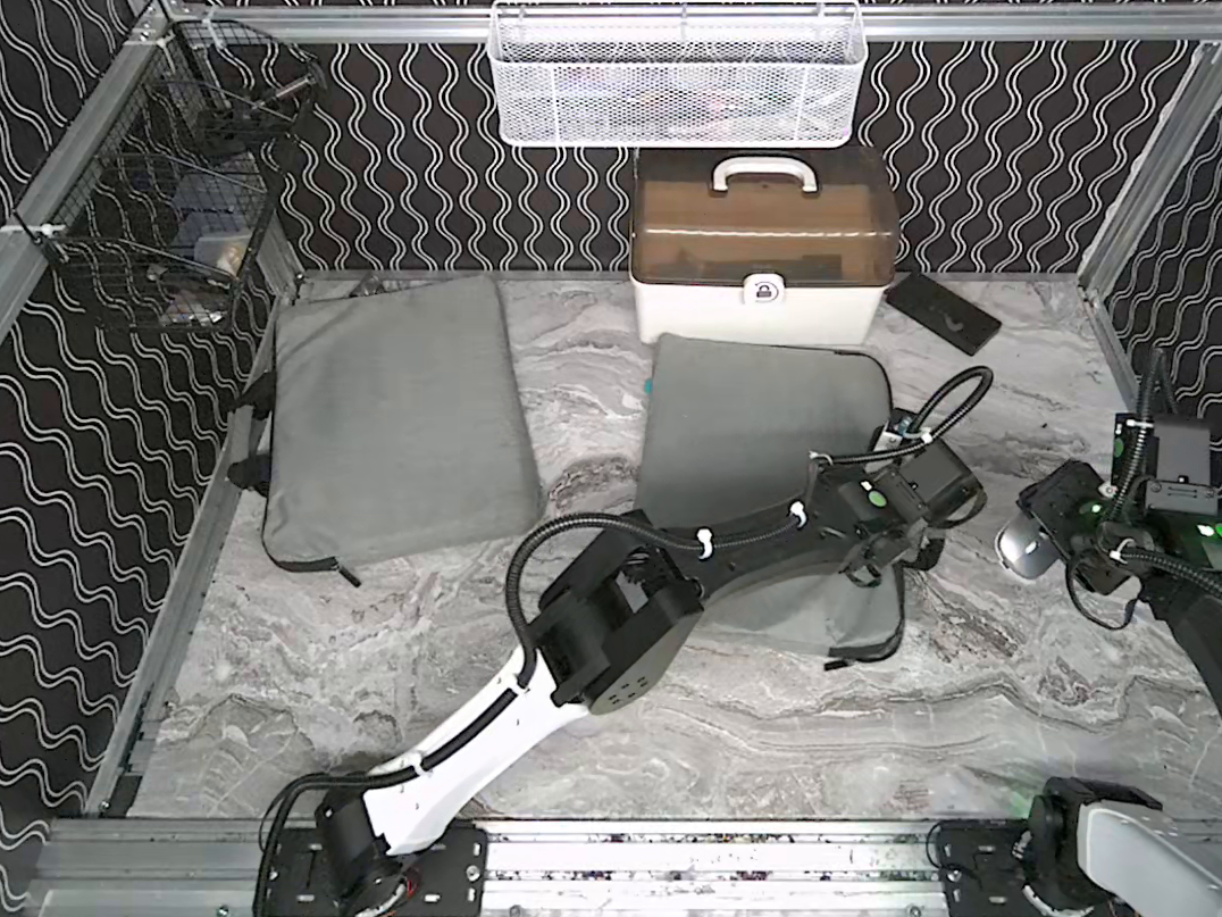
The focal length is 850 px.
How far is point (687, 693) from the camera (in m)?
0.862
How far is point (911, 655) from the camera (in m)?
0.887
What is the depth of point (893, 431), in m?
0.870
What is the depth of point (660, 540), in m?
0.585
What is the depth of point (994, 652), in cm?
88.8
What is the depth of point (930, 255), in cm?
124.6
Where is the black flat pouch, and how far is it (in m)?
(947, 317), 1.155 m
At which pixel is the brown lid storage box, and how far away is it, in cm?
(752, 244), 98.2 cm
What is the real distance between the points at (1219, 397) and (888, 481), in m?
0.517
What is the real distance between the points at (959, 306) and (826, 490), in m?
0.567
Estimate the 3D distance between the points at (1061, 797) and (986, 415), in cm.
49.7
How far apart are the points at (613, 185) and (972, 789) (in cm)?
81.9
